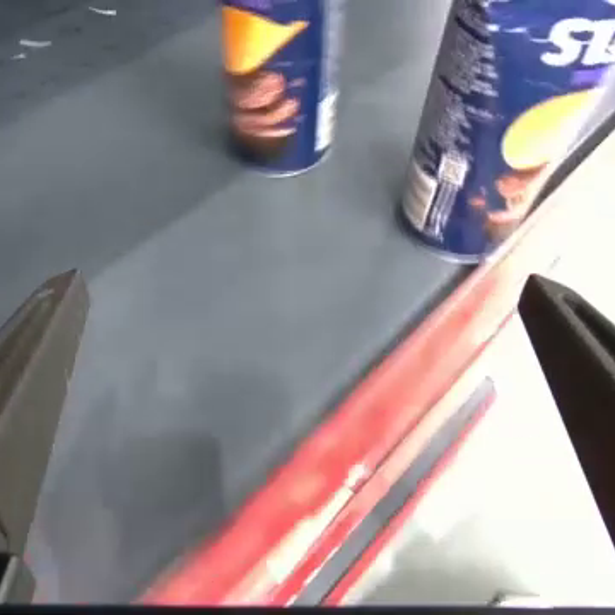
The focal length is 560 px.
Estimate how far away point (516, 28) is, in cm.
21.3
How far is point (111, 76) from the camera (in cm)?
41.5
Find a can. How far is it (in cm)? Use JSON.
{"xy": [279, 33], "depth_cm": 27.7}
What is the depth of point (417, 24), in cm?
45.1
